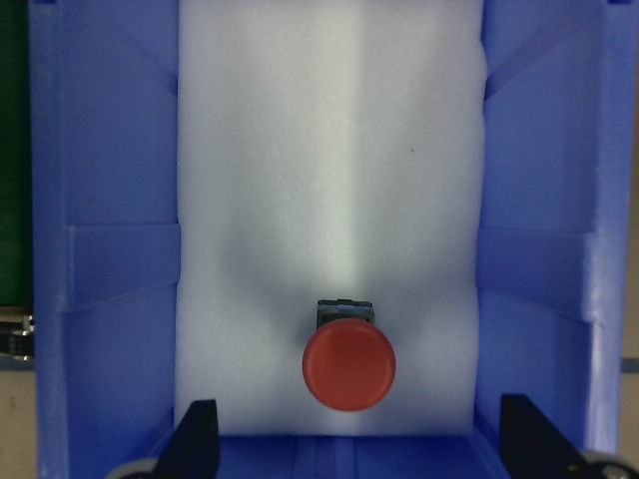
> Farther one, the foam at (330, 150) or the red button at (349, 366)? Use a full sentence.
Given the foam at (330, 150) and the red button at (349, 366), the farther one from the lens is the foam.
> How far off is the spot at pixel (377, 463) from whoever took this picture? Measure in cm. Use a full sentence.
Along the camera's viewing axis, the spot at pixel (377, 463) is 24.5 cm out.
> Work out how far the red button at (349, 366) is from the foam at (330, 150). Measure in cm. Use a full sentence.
As the crow flies, the red button at (349, 366) to the foam at (330, 150) is 12.6 cm.
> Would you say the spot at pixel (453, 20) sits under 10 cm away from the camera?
No
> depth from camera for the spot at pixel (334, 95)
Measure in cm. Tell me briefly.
The depth of the spot at pixel (334, 95) is 25.9 cm.
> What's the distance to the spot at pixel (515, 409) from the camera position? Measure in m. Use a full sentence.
In this image, the depth of the spot at pixel (515, 409) is roughly 0.135 m.
